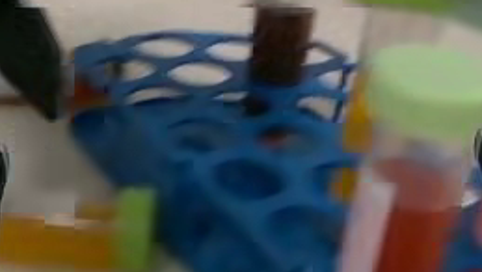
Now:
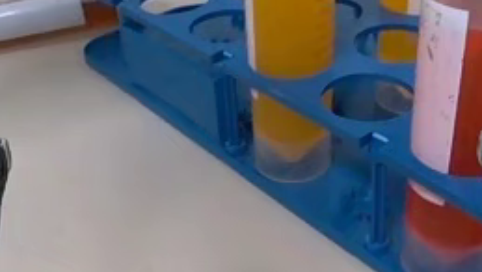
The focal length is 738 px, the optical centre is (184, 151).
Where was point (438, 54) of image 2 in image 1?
[366, 215]
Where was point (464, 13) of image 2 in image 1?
[392, 187]
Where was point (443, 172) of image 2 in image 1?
out of view
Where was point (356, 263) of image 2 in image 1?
out of view
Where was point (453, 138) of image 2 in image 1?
out of view
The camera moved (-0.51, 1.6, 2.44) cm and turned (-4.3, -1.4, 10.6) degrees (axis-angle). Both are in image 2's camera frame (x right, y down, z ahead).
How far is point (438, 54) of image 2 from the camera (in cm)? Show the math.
Same point in image 1: (366, 215)
Lens distortion: small
Without the rotation = (366, 215) rotated by (4.3, 1.4, -10.6) degrees = (388, 124)
Shift in y = 124 - 54 = 70 px
Pixels from centre = 124 - 151 = -27 px
Depth = (focal length * move down - pixels from centre * move ahead) / shift = (738 * 1.6 - (-27) * 2.44) / 70 = (1180.8 - (-65.88)) / 70 = 1246.68 / 70 = 17.8 cm
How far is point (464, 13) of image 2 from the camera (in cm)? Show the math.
Same point in image 1: (392, 187)
Lens distortion: small
Without the rotation = (392, 187) rotated by (4.3, 1.4, -10.6) degrees = (410, 91)
Shift in y = 91 - 13 = 78 px
Pixels from centre = 91 - 151 = -60 px
Depth = (focal length * move down - pixels from centre * move ahead) / shift = (738 * 1.6 - (-60) * 2.44) / 78 = (1180.8 - (-146.4)) / 78 = 1327.2 / 78 = 17.0 cm
